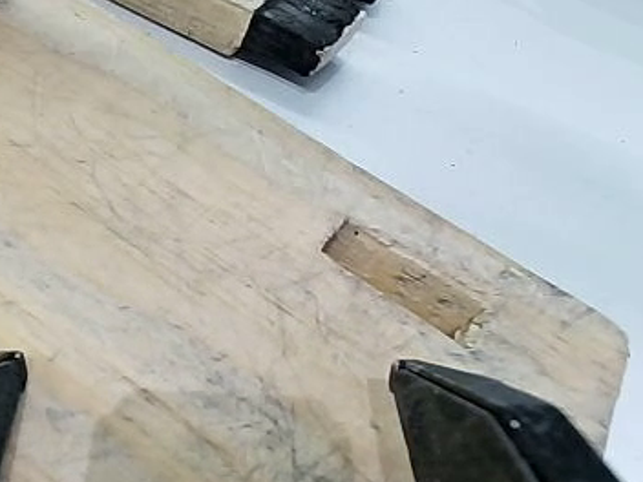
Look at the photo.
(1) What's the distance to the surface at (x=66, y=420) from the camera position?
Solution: 8.5 centimetres
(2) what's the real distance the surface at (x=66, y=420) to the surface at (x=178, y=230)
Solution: 4.8 centimetres
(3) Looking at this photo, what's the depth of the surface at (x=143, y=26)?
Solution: 19.3 centimetres
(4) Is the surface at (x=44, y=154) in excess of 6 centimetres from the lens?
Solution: yes
